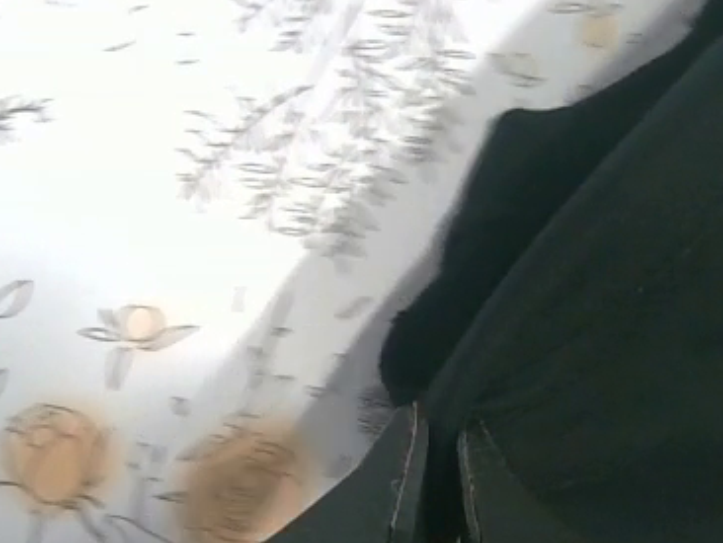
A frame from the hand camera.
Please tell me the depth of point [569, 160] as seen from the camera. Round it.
Estimated at 0.20 metres.
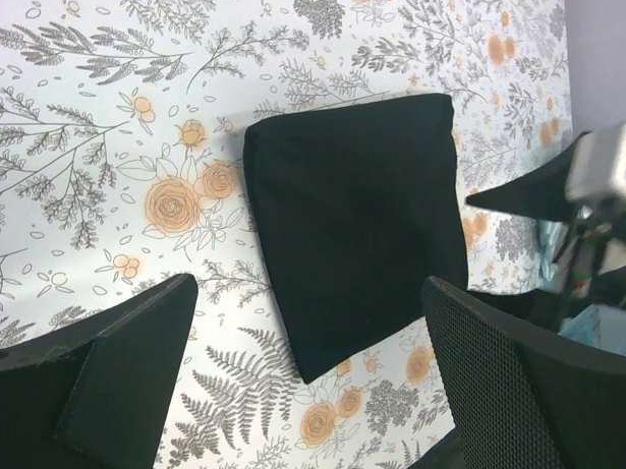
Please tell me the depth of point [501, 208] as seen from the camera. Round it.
Estimated at 0.35 metres.
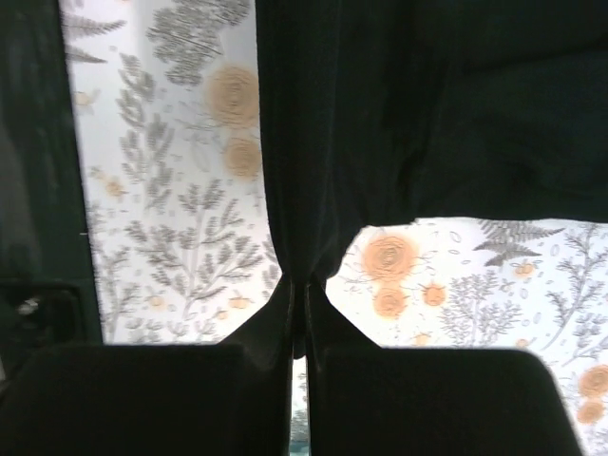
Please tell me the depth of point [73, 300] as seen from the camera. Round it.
Estimated at 0.30 metres.
